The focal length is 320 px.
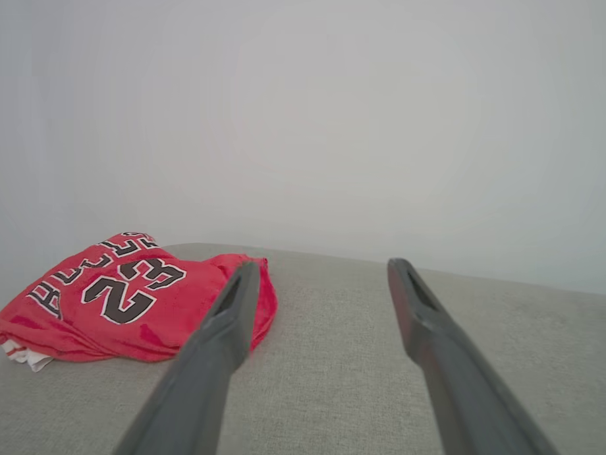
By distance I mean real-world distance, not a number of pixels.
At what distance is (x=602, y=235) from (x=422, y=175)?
39.6 cm

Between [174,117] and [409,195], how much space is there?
0.480 m

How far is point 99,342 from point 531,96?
0.717 meters

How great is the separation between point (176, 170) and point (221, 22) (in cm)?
29.0

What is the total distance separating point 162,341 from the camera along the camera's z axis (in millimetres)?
295

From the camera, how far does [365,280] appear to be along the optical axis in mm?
450

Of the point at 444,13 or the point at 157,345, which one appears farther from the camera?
the point at 444,13

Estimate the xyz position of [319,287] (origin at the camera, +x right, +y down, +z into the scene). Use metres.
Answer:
(0.022, 0.079, 0.428)

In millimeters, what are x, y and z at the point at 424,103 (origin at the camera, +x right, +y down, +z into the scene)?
(218, -223, 566)

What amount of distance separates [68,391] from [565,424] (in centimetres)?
41.8

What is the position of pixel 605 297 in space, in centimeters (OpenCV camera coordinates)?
(47.7, 11.2, 47.3)

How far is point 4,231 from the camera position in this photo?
26.91 inches

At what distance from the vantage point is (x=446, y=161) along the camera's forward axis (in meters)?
0.597

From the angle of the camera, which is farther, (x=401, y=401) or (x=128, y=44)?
(x=128, y=44)

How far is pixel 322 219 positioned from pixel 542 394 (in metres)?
0.464

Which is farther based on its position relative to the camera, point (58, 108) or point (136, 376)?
point (58, 108)

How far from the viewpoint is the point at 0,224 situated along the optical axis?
67.3 cm

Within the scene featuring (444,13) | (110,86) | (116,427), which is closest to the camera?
(116,427)

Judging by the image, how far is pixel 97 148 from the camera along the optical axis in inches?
27.15

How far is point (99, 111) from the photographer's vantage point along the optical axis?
66.0 cm

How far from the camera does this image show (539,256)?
0.642 m

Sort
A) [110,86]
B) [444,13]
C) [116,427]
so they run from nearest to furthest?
[116,427], [444,13], [110,86]

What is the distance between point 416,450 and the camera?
9.28 inches
